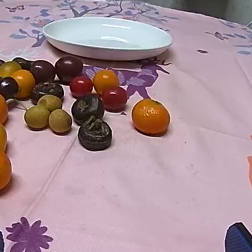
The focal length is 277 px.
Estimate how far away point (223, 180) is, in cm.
25.1
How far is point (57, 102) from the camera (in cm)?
31.0
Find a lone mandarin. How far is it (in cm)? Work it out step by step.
Position in the image: (150, 117)
Opposite edges: (132, 110), (168, 125)
Size in the image = √((168 - 132)² + (125 - 110)²) = 39 px
Actual size ≈ 4.4 cm
Depth = focal length × actual size / size in the image = 277 × 4.4 / 39 = 31.3 cm
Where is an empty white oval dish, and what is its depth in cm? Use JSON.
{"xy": [107, 38], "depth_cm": 56.2}
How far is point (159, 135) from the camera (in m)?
0.304
